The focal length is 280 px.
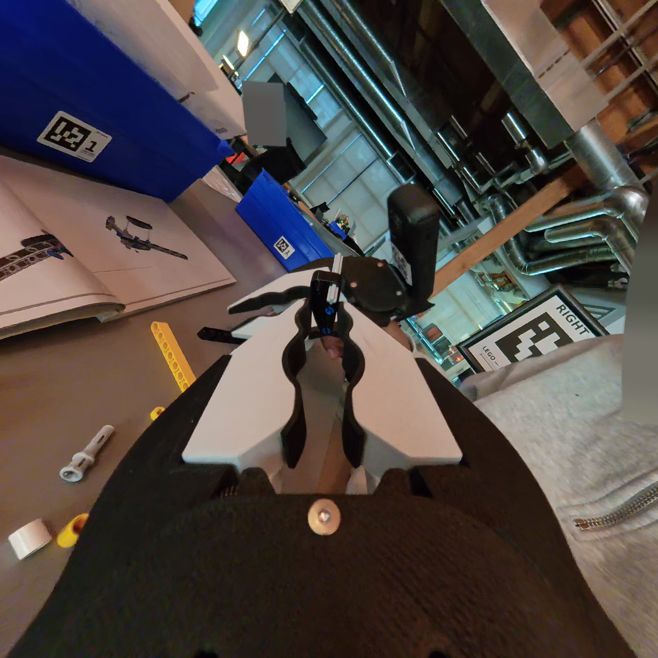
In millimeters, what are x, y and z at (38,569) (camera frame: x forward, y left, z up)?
(87, 92, -76)

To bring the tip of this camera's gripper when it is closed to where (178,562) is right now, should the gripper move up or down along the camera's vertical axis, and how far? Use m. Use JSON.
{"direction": "down", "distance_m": 0.052}

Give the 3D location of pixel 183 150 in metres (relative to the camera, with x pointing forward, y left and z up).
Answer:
(0.280, 0.148, 0.181)

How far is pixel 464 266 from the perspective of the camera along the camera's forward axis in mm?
2832

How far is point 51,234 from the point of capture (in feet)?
0.49

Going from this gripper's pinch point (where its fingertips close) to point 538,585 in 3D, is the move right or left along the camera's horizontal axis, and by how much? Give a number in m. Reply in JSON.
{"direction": "right", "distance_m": 0.032}

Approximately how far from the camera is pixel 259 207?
57.9 cm

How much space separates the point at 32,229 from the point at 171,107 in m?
0.16

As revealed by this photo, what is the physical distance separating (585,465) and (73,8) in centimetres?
42.9

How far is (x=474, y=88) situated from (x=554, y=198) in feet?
6.17

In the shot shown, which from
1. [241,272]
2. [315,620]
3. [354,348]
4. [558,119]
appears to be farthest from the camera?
[558,119]

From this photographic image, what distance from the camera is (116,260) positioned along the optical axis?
19.9 centimetres

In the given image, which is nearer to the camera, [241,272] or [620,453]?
[620,453]

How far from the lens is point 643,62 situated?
2085 mm

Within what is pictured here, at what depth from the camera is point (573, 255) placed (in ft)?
9.67

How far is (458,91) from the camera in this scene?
358.9cm

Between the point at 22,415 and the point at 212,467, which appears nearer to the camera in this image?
the point at 212,467

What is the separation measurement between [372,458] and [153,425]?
0.186 feet

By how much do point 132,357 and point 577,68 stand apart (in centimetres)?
318.3

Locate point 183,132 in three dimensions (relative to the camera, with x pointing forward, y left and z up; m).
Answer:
(0.259, 0.137, 0.184)

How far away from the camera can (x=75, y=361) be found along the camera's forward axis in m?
0.14

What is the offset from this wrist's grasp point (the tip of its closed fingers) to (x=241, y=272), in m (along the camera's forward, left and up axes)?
(0.233, 0.123, 0.064)

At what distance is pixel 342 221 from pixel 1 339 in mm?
2817

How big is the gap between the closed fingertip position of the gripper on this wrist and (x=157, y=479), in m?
0.11

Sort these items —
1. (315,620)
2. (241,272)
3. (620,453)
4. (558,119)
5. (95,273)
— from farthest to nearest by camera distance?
(558,119) → (241,272) → (620,453) → (95,273) → (315,620)

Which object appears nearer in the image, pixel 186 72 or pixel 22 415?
pixel 22 415

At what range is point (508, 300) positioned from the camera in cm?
497.5
